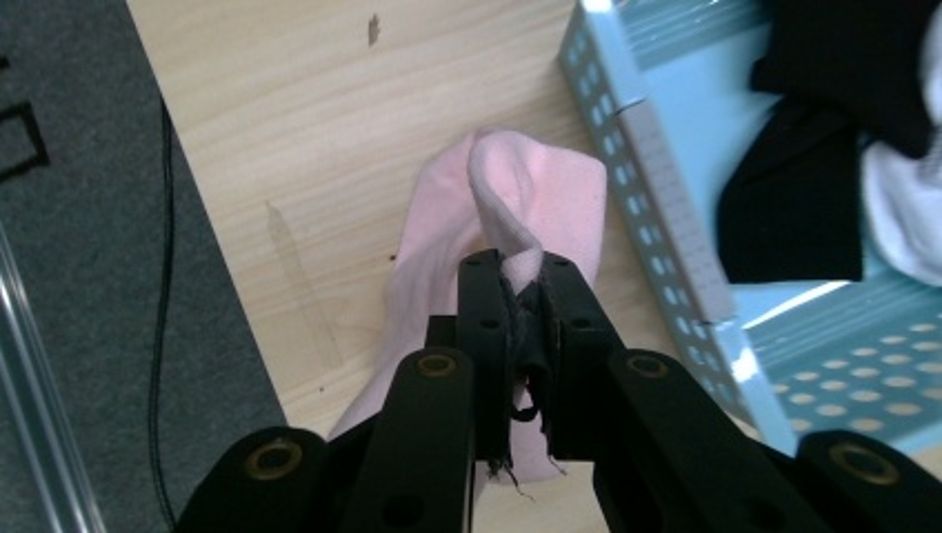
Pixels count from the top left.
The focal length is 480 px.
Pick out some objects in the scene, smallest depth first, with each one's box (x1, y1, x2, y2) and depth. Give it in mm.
- black sock: [751, 0, 940, 158], 221 mm
- white sock: [862, 9, 942, 286], 235 mm
- black sock: [718, 98, 862, 282], 235 mm
- blue plastic basket: [560, 0, 942, 453], 245 mm

